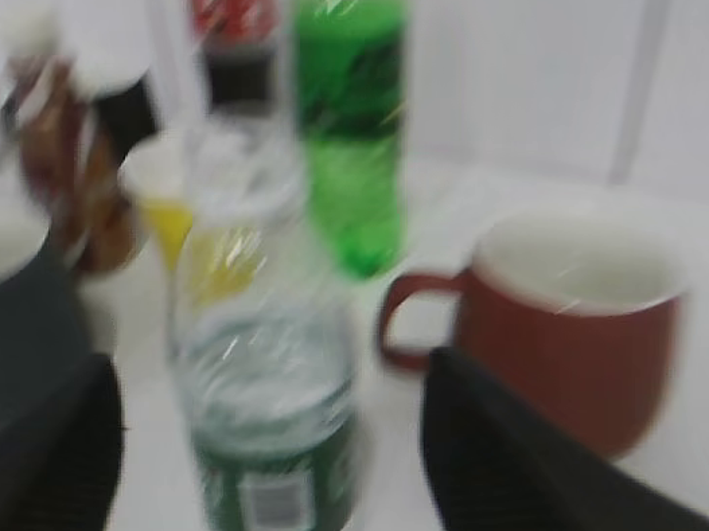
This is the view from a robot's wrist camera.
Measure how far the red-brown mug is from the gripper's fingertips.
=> 13.0cm, roughly.
